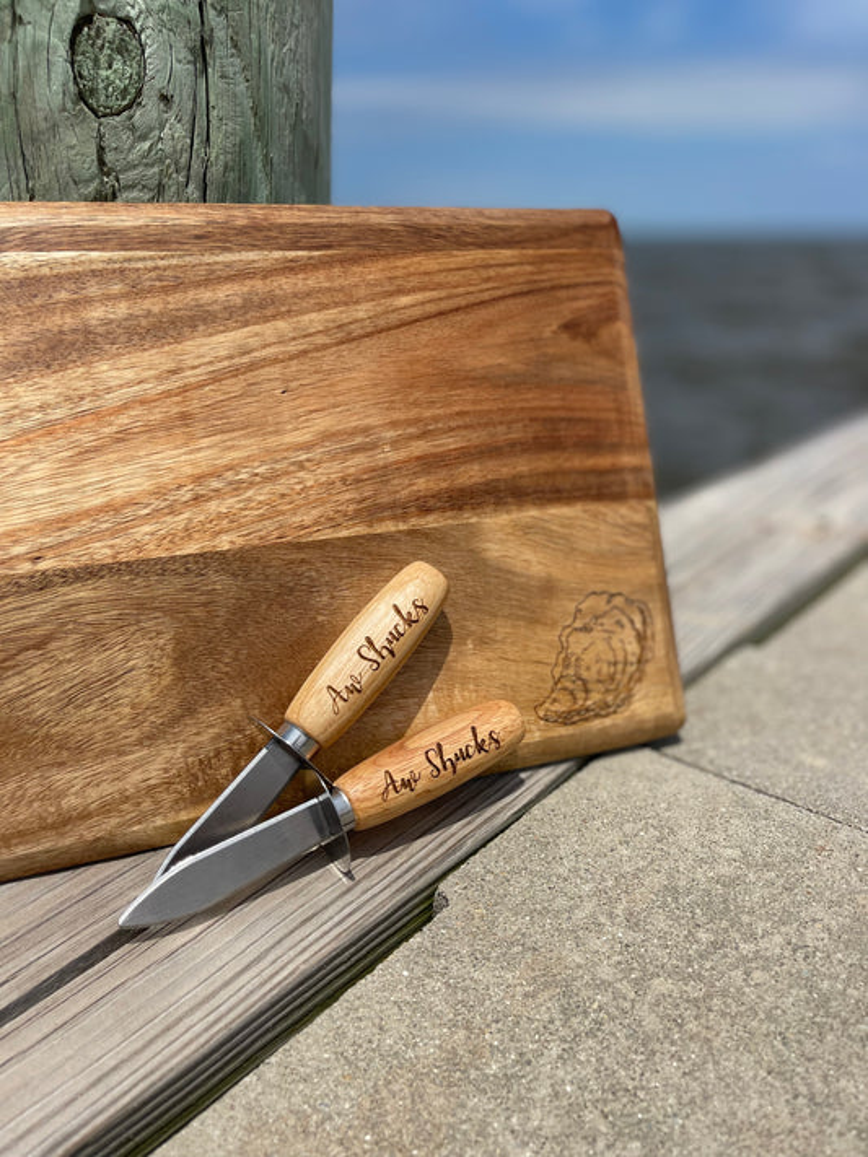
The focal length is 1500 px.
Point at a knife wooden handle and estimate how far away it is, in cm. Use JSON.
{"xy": [430, 762], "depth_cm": 51.0}
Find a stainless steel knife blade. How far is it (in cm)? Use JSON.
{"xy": [240, 861], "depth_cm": 47.9}
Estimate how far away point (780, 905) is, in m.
0.507
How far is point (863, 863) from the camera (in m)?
0.530
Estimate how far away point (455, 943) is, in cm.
49.3
